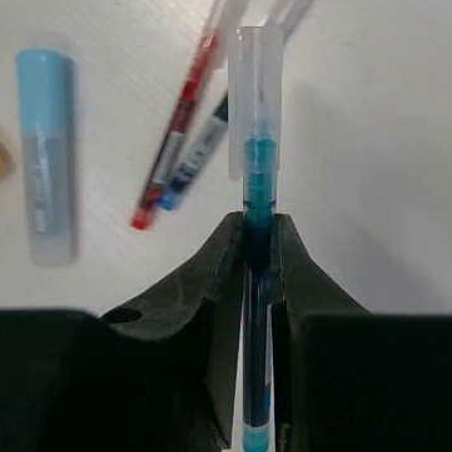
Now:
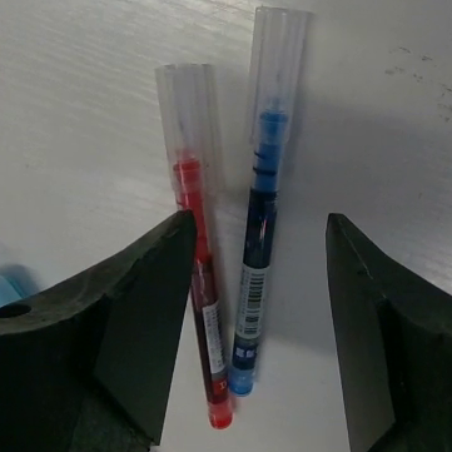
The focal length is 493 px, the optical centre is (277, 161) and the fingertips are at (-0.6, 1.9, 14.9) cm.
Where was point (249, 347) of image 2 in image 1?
[189, 174]
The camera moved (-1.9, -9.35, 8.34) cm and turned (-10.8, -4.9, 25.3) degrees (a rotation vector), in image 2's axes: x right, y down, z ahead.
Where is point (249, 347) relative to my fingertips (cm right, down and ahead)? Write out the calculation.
Same point in image 1: (189, 174)
Lens distortion: small
With the camera's turn undone = (189, 174) rotated by (10.8, 4.9, -25.3) degrees = (224, 111)
Parallax in y = 111 − 347 = -236 px
Pixels from centre = 111 − 161 = -50 px
Depth = (focal length × move down − pixels from centre × move ahead) ÷ parallax = (493 × (-9.35) − (-50) × 8.34) ÷ (-236) = (-4609.55 − (-417)) ÷ (-236) = -4192.55 ÷ (-236) = 17.8 cm
Right of the camera = (x − centre x) × depth ÷ focal length = (249 − 277) × 17.8 ÷ 493 = -1.0 cm
Down from the camera = (y − centre y) × depth ÷ focal length = (347 − 161) × 17.8 ÷ 493 = 6.7 cm
Offset = (right, down, depth) − fingertips = (-1.0, 6.7, 17.8) − (-0.6, 1.9, 14.9) = (-0.4, 4.8, 2.9) cm
Would closing now pinch that exact spot? no
